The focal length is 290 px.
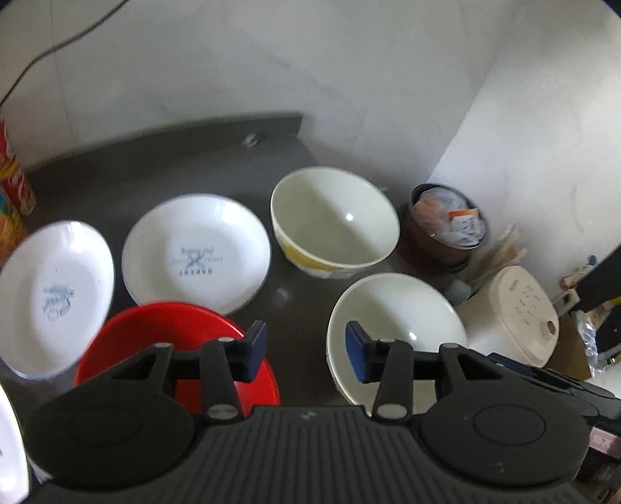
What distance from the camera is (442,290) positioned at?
688 mm

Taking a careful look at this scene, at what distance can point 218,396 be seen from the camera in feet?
0.212

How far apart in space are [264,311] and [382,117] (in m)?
0.529

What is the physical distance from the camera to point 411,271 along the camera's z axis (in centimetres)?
70.3

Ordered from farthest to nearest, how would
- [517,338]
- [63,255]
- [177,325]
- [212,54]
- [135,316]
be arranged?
1. [517,338]
2. [212,54]
3. [63,255]
4. [177,325]
5. [135,316]

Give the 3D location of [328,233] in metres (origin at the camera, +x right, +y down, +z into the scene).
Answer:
(0.029, -0.034, 0.400)

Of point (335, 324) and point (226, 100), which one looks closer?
point (335, 324)

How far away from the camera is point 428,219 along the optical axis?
2.203 ft

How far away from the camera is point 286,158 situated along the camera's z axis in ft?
1.579

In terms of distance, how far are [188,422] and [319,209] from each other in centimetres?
35.2

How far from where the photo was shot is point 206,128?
430 mm

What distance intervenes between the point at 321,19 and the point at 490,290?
0.545 metres

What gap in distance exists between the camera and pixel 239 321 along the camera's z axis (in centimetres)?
30.3

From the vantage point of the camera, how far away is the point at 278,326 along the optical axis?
0.310 meters

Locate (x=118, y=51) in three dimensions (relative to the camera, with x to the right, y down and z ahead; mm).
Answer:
(-262, -287, 258)

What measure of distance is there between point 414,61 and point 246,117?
0.381m

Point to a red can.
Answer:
(15, 182)

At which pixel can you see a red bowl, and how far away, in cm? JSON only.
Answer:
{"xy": [155, 333], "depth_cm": 22.4}

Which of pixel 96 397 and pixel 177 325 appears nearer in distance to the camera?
pixel 96 397
